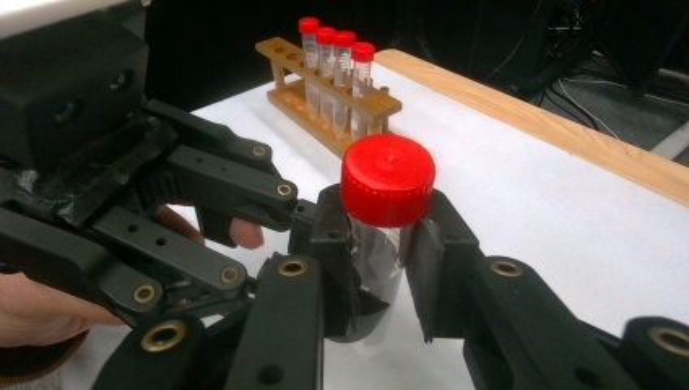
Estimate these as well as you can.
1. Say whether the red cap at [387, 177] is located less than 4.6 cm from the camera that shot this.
No.
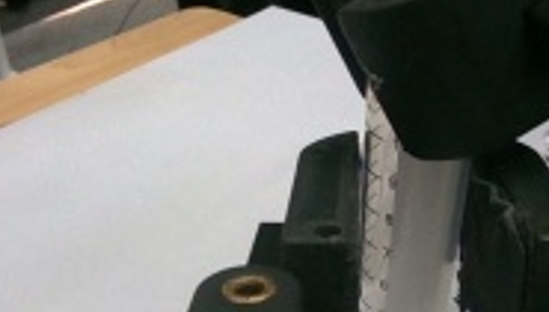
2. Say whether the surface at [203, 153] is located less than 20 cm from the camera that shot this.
No.
